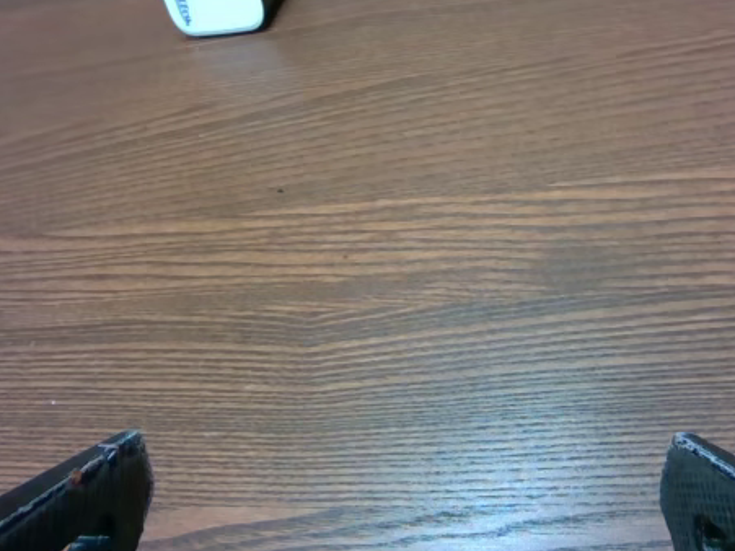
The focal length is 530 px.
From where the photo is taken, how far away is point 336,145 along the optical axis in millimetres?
337

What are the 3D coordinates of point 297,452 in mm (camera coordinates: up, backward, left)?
(-72, -220, 28)

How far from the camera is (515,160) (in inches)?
11.56

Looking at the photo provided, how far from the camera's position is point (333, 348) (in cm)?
24.7

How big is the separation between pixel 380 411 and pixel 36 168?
0.335m

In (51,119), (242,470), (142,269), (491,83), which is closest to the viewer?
(242,470)

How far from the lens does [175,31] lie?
1.637 ft

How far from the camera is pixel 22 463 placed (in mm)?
248

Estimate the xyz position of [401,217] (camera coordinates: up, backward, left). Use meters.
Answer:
(0.031, -0.286, -0.019)

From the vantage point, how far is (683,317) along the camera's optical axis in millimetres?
214

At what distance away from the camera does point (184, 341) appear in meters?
0.269

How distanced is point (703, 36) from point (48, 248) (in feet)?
1.438

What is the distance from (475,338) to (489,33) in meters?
0.257

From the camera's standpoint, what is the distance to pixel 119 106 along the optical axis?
43.2 cm

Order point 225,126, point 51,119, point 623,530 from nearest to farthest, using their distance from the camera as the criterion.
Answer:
point 623,530, point 225,126, point 51,119

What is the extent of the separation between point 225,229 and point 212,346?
0.080 meters

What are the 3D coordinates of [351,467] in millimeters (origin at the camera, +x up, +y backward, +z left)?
(-76, -211, 6)

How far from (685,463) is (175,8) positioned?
50.1 cm

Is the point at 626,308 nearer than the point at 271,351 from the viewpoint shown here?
Yes

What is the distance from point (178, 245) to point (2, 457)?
0.131 meters

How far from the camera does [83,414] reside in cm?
25.6

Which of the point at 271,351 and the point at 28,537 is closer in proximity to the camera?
the point at 28,537

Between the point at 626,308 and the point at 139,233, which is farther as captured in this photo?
the point at 139,233
